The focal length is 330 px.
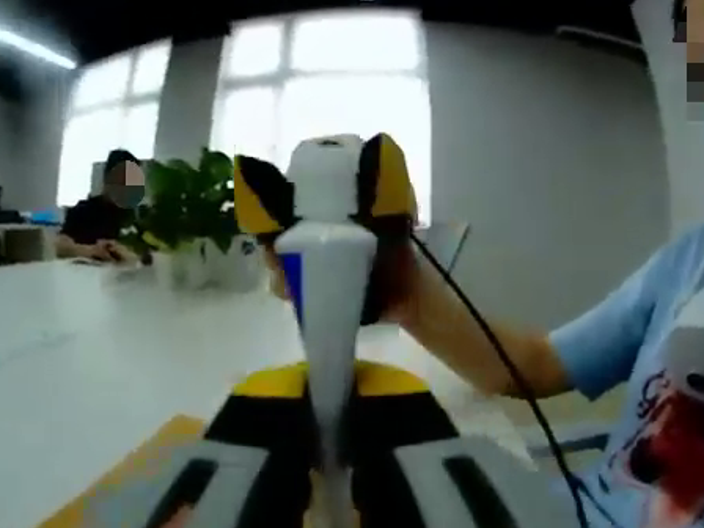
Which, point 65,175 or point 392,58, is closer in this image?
point 392,58

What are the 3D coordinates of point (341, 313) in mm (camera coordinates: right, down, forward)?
(-2, 13, 83)

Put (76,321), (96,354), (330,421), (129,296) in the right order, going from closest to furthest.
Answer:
(330,421) → (96,354) → (76,321) → (129,296)

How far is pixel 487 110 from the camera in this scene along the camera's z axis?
6.911 ft

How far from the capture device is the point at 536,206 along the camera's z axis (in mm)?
2143

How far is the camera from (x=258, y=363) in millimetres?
410

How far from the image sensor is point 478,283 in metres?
2.283

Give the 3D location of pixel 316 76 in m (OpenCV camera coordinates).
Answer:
(-0.268, -1.471, 2.276)

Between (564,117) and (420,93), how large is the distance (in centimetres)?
121.2

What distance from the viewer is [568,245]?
213.8 cm

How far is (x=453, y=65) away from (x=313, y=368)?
2.643 metres

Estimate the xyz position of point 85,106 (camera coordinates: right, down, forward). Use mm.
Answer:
(-3104, -1711, 2539)

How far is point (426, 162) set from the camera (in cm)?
227.1

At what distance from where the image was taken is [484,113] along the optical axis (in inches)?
83.18

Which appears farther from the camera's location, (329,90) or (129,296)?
(329,90)

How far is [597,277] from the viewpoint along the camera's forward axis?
6.974 ft

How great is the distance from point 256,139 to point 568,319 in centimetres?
290.7

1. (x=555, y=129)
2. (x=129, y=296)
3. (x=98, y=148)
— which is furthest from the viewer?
(x=98, y=148)

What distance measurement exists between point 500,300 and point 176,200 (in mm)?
2226

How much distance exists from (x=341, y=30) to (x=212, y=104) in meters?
1.259

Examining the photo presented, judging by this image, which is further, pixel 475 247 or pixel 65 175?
pixel 65 175

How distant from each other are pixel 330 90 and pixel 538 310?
92.63 inches

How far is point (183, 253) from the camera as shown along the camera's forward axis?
74.6 cm
